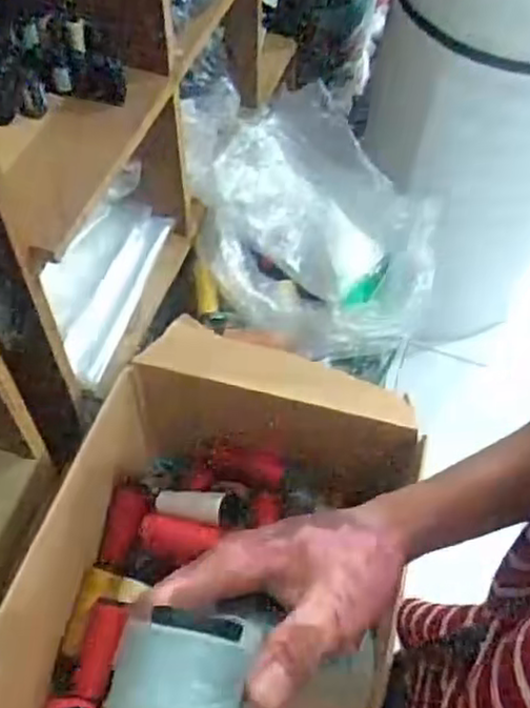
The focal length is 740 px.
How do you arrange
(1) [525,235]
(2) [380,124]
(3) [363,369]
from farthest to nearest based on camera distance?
1. (1) [525,235]
2. (2) [380,124]
3. (3) [363,369]

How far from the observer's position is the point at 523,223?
1587mm

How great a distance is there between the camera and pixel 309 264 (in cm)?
118.6

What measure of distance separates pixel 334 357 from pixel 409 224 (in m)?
0.256

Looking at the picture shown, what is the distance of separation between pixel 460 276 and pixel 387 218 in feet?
1.837

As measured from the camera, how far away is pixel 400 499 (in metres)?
0.387

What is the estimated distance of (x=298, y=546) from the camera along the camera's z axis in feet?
1.121

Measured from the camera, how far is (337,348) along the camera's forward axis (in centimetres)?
111.4

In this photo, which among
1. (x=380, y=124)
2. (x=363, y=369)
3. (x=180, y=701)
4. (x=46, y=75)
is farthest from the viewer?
(x=380, y=124)

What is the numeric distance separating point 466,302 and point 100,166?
1.042 metres

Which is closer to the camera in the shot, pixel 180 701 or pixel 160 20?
pixel 180 701

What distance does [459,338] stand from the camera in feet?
5.786

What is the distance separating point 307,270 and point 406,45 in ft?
1.277

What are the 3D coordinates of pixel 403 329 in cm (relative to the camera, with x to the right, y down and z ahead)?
(21.5, -3.6, 114.0)

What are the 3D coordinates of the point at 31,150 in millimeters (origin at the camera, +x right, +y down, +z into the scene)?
(-271, -236, 888)

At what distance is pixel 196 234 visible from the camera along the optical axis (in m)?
1.202

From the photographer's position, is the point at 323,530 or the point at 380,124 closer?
the point at 323,530

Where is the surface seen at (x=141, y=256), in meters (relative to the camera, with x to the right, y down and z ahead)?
(-0.194, -0.154, 1.198)

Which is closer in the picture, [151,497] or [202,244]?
[151,497]

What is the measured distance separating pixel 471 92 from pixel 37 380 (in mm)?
874

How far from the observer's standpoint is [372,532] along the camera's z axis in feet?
1.152

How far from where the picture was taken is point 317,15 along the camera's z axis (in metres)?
1.642

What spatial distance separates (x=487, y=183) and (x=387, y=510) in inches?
48.86
